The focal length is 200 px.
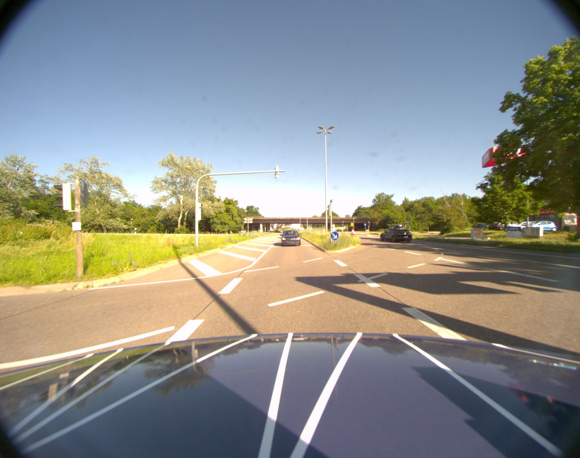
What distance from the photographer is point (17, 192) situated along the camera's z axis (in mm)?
26711

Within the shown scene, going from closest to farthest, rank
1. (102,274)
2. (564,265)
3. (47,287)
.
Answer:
(47,287) < (102,274) < (564,265)

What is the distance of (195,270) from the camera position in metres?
8.73

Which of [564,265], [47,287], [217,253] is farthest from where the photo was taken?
[217,253]

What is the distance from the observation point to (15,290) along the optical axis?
556 centimetres

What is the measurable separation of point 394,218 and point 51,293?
8776 cm

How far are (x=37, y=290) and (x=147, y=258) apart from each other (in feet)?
12.3

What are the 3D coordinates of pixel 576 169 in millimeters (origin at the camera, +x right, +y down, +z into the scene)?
(20072, -4339, 14313)

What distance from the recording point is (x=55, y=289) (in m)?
5.84

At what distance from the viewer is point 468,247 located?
1804cm

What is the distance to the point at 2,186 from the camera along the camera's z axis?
25490 mm

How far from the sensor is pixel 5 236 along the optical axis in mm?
11398

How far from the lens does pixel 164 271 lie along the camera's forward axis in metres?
8.64

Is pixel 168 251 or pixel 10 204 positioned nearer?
pixel 168 251

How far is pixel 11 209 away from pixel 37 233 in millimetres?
24139

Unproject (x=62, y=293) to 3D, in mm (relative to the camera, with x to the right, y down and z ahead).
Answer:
(-6329, 1709, 5637)

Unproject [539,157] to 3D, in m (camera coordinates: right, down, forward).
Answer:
(19.83, -5.92, 16.25)

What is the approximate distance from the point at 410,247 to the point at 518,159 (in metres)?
14.1

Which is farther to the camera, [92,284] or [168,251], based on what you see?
[168,251]

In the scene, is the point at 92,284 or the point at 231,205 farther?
the point at 231,205

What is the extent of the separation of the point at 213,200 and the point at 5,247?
120 ft

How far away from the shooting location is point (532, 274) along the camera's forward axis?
6.89 meters

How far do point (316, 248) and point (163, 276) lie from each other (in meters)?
10.6
